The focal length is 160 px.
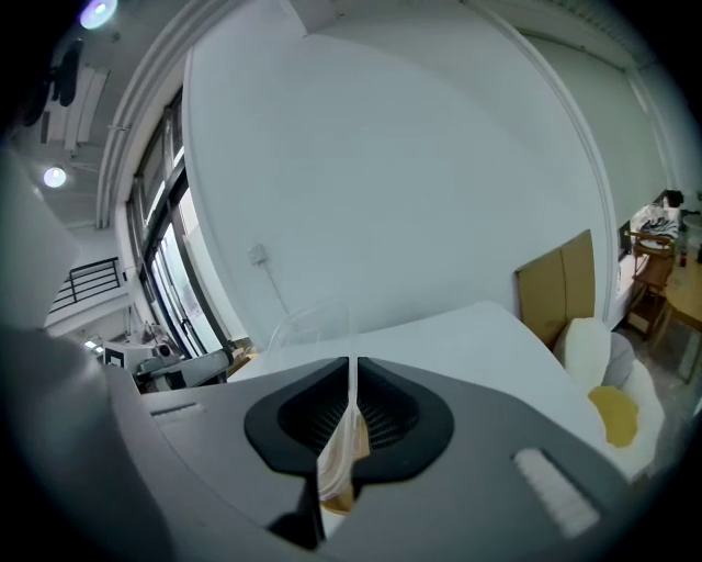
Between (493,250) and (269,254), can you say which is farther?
(269,254)

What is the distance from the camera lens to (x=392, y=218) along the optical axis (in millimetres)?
607

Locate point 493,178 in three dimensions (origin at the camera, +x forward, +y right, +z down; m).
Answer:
(0.478, 0.551, -0.389)

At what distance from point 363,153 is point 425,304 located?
0.665 m

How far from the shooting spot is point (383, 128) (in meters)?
0.520

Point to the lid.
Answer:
(306, 323)

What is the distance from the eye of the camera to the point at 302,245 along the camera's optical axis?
0.714 m

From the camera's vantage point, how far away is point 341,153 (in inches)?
22.75

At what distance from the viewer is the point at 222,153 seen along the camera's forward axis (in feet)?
2.218

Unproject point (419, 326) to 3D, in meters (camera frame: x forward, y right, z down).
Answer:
(0.499, 0.213, 0.160)

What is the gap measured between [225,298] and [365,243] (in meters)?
1.512

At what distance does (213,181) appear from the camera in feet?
2.403

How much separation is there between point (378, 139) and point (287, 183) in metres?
0.428

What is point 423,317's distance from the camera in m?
0.667

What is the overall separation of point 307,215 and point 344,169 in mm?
246

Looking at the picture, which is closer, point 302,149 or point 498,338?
point 498,338

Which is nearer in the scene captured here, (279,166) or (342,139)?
(342,139)

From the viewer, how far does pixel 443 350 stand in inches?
14.07
